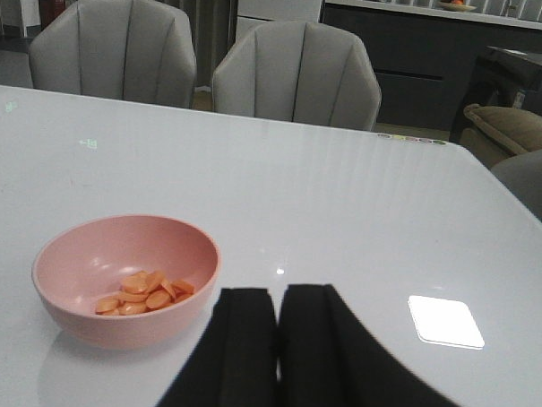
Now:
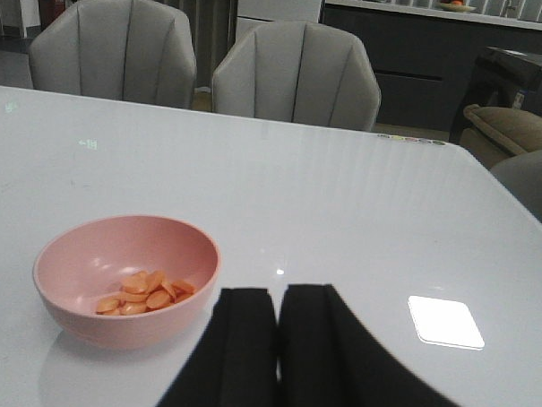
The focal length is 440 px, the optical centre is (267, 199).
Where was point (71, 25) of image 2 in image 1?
[71, 25]
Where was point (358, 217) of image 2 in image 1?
[359, 217]
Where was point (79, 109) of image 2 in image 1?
[79, 109]
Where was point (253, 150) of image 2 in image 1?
[254, 149]
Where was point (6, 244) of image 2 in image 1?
[6, 243]
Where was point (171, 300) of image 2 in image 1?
[171, 300]
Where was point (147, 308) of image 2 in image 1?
[147, 308]
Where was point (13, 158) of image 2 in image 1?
[13, 157]
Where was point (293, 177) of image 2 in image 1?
[293, 177]
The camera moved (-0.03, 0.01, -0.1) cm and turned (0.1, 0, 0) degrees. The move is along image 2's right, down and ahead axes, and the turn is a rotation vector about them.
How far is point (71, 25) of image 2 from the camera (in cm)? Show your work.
In image 1: (71, 25)
Lens distortion: small
Without the rotation = (71, 25) rotated by (-0.1, 0, 0) degrees = (71, 26)
Disparity in y = 26 - 25 = 1 px, too small to triangulate
Estimated depth ~ 129.2 cm
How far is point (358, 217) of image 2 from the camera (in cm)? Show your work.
In image 1: (359, 217)
Lens distortion: small
Without the rotation = (359, 217) rotated by (-0.1, 0, 0) degrees = (359, 218)
Disparity in x = 359 - 358 = 1 px, too small to triangulate
Estimated depth ~ 56.9 cm
